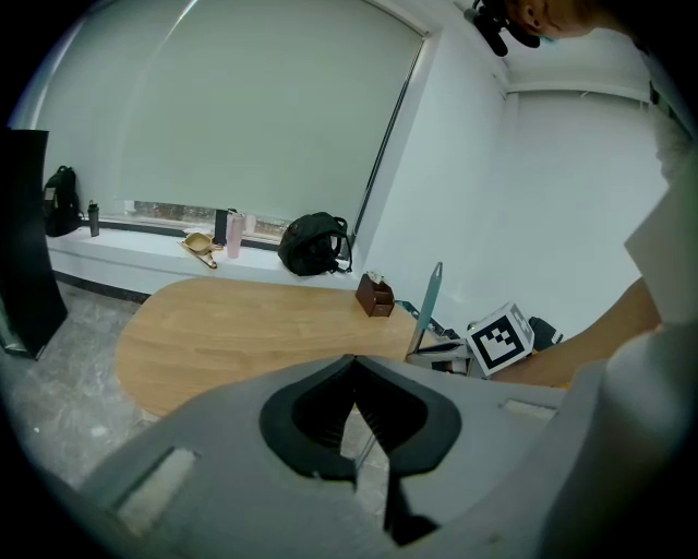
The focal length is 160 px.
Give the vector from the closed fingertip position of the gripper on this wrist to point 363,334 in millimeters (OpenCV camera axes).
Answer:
(35, 139, 418)

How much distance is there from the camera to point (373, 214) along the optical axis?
1.037 meters

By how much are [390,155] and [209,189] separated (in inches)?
44.42

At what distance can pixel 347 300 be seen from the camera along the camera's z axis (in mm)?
697

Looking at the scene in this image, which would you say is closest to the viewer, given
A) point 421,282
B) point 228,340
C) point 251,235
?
point 228,340

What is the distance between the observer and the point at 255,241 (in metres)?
1.028

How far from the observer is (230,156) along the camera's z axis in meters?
0.684

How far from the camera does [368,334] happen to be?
21.04 inches

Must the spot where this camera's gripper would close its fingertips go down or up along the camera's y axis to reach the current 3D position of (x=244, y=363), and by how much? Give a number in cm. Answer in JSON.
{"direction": "down", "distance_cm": 13.7}

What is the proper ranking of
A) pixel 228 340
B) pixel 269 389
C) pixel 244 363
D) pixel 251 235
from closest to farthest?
pixel 269 389, pixel 244 363, pixel 228 340, pixel 251 235

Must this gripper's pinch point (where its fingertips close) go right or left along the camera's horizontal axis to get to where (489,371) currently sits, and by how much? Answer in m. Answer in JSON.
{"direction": "right", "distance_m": 0.162}

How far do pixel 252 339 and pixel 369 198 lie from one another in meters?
1.098

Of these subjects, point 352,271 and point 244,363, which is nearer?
point 244,363

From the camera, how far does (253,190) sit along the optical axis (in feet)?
2.724

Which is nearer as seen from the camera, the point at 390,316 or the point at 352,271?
the point at 390,316

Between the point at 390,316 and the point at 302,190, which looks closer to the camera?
the point at 390,316

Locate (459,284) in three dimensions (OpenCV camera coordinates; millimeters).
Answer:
(1067, 76, 1450)

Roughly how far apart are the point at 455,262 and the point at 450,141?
3.371ft

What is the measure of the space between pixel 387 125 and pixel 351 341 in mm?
1336

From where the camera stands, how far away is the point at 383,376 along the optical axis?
0.253 ft

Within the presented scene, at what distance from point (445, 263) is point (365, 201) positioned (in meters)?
0.889

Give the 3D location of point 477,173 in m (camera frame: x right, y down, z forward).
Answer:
(1.051, -0.864, 1.041)

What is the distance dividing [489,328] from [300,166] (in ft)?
3.654

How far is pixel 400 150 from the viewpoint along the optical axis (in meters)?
0.826

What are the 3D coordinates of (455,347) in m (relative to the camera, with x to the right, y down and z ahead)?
(0.173, 0.118, 0.235)

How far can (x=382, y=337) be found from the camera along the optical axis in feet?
1.765

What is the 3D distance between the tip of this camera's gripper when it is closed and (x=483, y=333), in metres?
0.170
